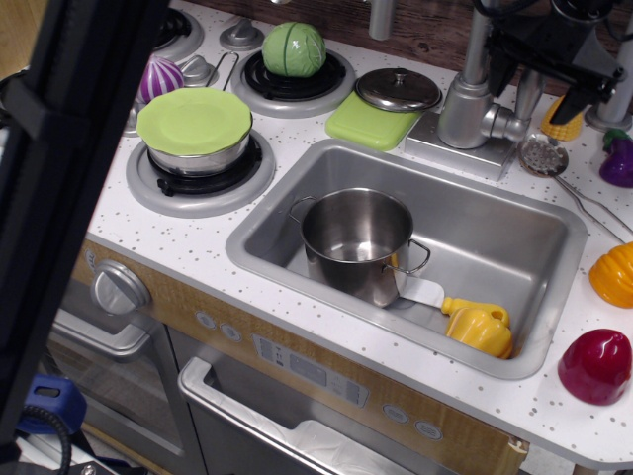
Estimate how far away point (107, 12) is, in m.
0.14
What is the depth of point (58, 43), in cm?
14.6
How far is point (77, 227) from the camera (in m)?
0.17
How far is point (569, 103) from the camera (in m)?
0.46
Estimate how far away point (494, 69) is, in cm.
47.2
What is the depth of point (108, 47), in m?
0.15
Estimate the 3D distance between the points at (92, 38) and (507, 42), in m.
0.38
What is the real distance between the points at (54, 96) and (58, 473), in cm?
18.5
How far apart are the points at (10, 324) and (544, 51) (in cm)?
39.7
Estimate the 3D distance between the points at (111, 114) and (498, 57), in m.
0.37
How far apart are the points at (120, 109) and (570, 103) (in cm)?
38.9
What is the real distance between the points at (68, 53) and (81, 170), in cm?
3.1
